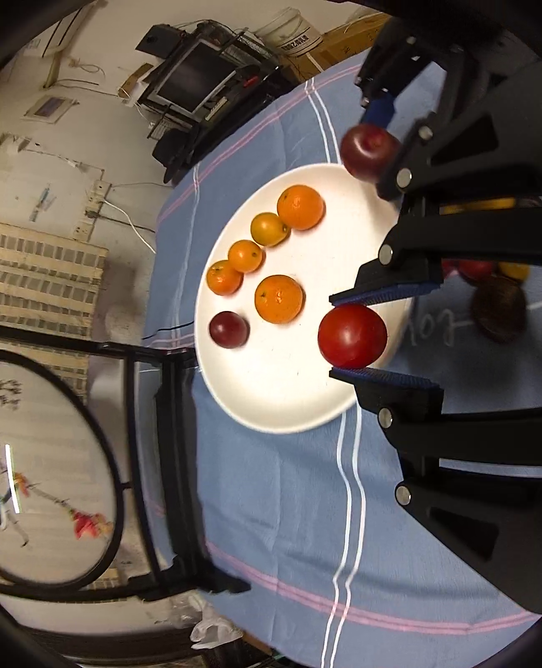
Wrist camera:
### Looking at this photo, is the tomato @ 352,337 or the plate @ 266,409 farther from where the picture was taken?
the plate

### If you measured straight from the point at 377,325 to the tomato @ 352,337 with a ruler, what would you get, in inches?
0.5 inches

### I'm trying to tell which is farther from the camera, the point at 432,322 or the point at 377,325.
the point at 432,322

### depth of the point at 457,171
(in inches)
1.7 inches

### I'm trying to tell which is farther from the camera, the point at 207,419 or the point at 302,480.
the point at 207,419

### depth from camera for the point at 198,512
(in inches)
11.9 inches

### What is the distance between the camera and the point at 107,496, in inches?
8.3 inches

